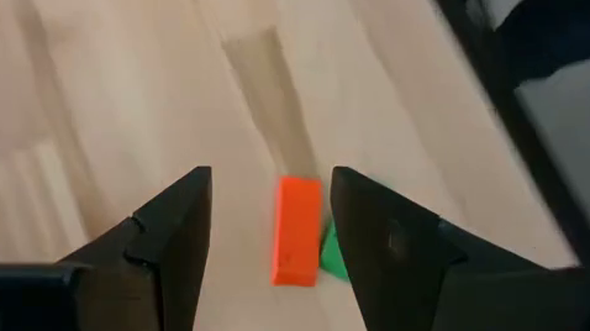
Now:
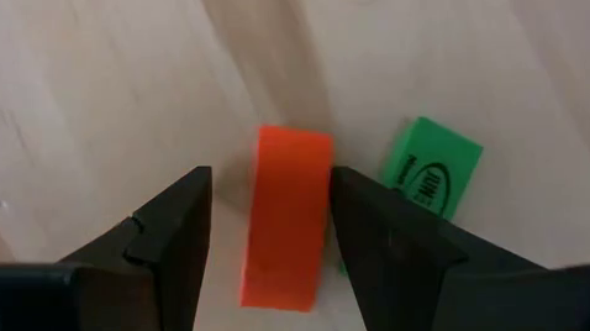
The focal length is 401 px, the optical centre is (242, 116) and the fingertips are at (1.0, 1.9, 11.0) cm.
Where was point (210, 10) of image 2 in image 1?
[252, 108]
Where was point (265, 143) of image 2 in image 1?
[285, 187]
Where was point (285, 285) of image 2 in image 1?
[300, 270]
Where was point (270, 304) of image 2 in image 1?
[287, 283]
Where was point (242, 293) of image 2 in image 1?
[275, 274]
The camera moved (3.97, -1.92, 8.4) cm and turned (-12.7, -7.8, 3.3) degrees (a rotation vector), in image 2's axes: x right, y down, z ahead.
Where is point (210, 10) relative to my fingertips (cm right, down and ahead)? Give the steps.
In image 1: (252, 108)
Lens distortion: small
Without the rotation = (252, 108) rotated by (12.7, 7.8, -3.3) degrees = (305, 14)
Parallax in x = 305 − 210 = 95 px
Pixels from centre = 305 − 242 = 63 px
Depth = (focal length × move right − pixels from centre × move ahead) ÷ parallax = (401 × 3.97 − 63 × 8.4) ÷ 95 = (1591.97 − 529.2) ÷ 95 = 1062.77 ÷ 95 = 11.2 cm
Right of the camera = (x − centre x) × depth ÷ focal length = (210 − 242) × 11.2 ÷ 401 = -0.9 cm
Down from the camera = (y − centre y) × depth ÷ focal length = (10 − 116) × 11.2 ÷ 401 = -3.0 cm
From the fingertips = (right, down, depth) − fingertips = (-0.9, -3.0, 11.2) − (1.0, 1.9, 11.0) = (-1.9, -4.9, 0.2) cm
Would closing now pinch that exact spot? no
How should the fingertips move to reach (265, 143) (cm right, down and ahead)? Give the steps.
In image 1: (285, 187)
Lens distortion: small
Without the rotation = (285, 187) rotated by (12.7, 7.8, -3.3) degrees = (342, 94)
Parallax in x = 342 − 265 = 77 px
Pixels from centre = 342 − 242 = 100 px
Depth = (focal length × move right − pixels from centre × move ahead) ÷ parallax = (401 × 3.97 − 100 × 8.4) ÷ 77 = (1591.97 − 840) ÷ 77 = 751.97 ÷ 77 = 9.8 cm
Right of the camera = (x − centre x) × depth ÷ focal length = (265 − 242) × 9.8 ÷ 401 = 0.6 cm
Down from the camera = (y − centre y) × depth ÷ focal length = (143 − 116) × 9.8 ÷ 401 = 0.7 cm
From the fingertips = (right, down, depth) − fingertips = (0.6, 0.7, 9.8) − (1.0, 1.9, 11.0) = (-0.4, -1.2, -1.2) cm
Would closing now pinch that exact spot? maybe
